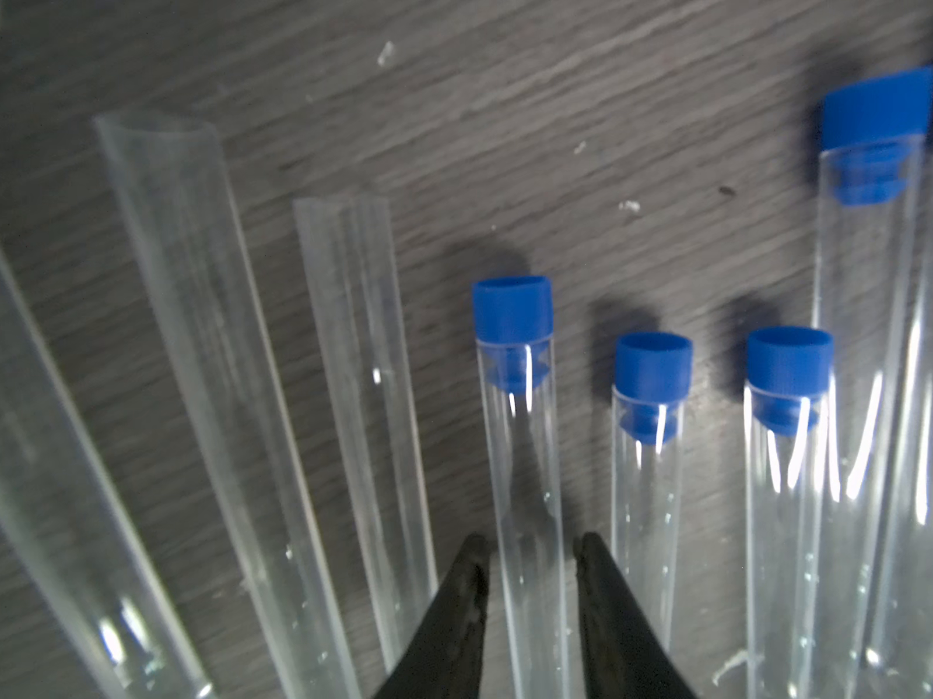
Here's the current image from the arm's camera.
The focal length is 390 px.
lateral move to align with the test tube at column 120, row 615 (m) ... 0.095 to the left
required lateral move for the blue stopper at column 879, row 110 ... right
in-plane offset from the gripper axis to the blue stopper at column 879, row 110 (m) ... 0.066 to the right, then 0.091 up
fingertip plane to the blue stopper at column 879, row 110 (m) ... 0.020
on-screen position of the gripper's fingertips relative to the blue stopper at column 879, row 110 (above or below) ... below
